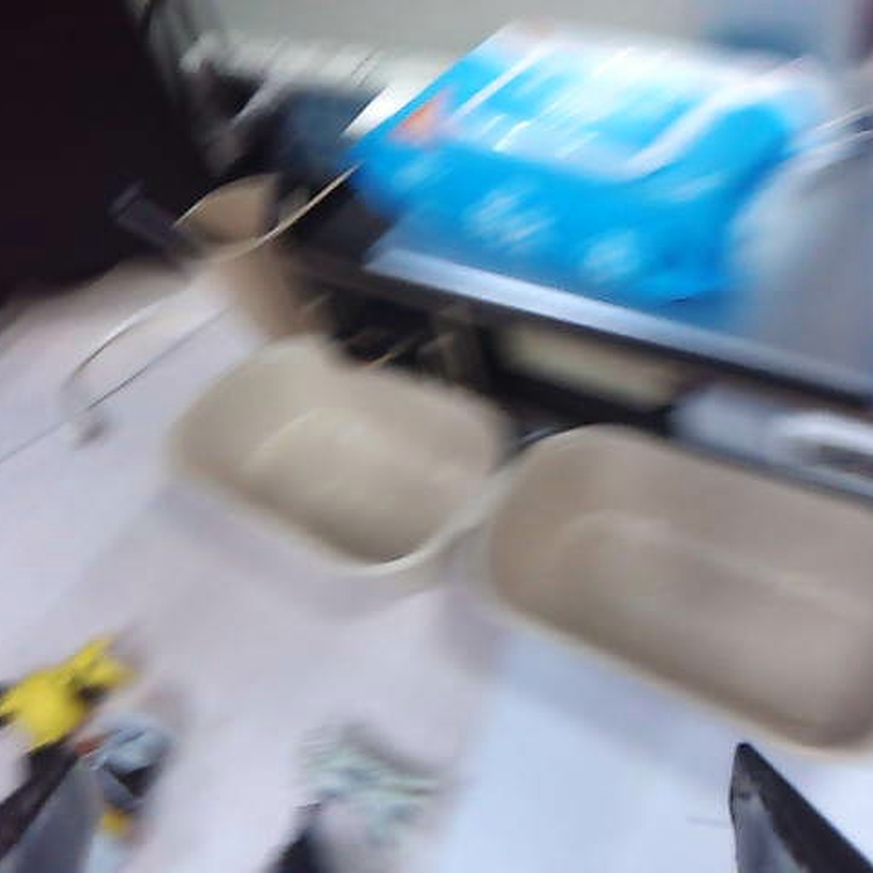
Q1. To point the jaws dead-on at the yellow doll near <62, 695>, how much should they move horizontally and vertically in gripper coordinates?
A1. You'd move 18.9 centimetres left and 21.5 centimetres down.

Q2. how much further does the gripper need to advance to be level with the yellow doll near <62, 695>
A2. Still 19.2 centimetres.

